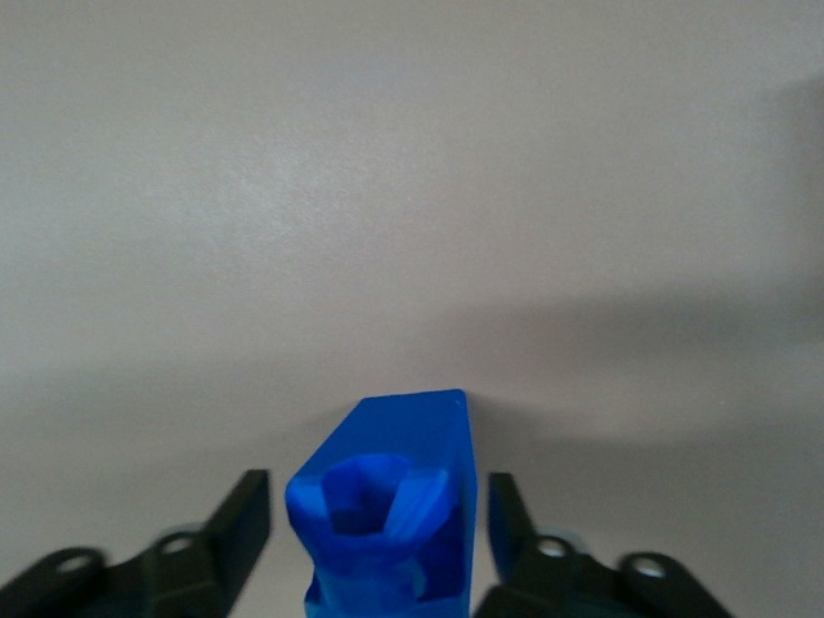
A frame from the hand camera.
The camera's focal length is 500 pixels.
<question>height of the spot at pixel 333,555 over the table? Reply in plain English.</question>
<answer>It's 9.2cm up.</answer>
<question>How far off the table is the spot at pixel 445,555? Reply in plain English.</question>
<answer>It's 8.3cm up.</answer>
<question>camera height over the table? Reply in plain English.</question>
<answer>It's 20.2cm up.</answer>
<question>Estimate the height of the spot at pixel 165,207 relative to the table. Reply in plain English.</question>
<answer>It's 0.0cm up.</answer>
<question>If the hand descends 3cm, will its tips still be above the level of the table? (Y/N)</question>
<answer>Y</answer>
